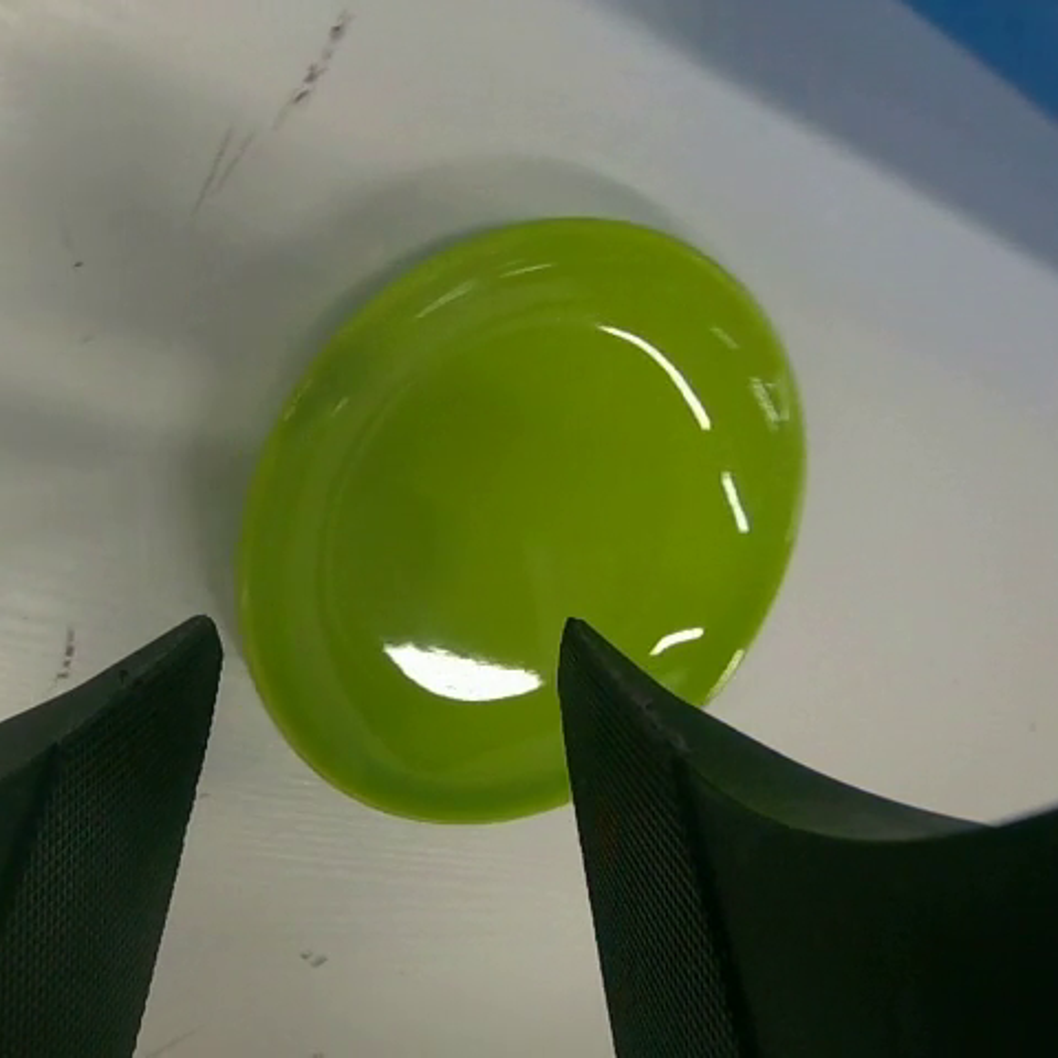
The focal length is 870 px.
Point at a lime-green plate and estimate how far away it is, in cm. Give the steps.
Position in the image: (547, 435)
Edges: (261, 694), (772, 335)
Span in the image = sqrt((772 - 261)^2 + (694 - 335)^2) = 625 px
Actual span: about 14.9 cm
Distance from the camera = focal length * actual span / span in the image = 870 * 14.9 / 625 = 20.7 cm
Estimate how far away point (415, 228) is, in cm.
18.2
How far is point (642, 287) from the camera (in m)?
0.195
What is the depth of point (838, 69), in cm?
20.9
